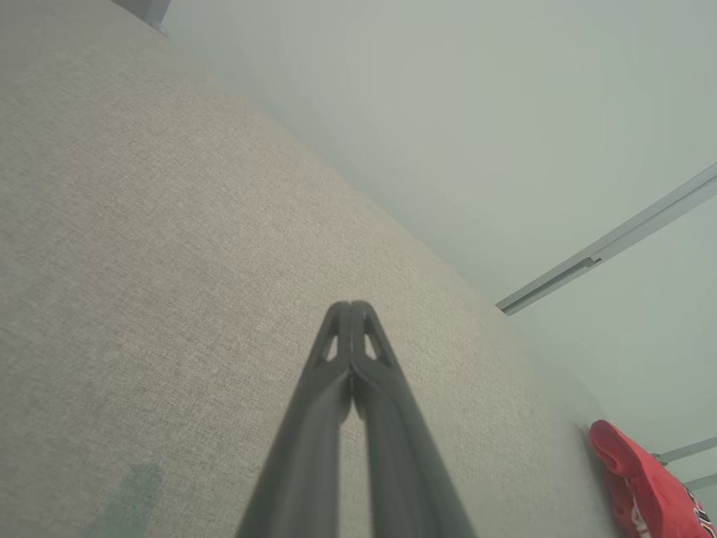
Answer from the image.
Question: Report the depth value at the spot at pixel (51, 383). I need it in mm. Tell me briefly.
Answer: Somewhere near 154 mm.

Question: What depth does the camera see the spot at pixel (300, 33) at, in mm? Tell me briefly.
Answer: It's roughly 707 mm from the lens.

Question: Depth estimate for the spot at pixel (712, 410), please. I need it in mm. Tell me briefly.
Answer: 976 mm, roughly.

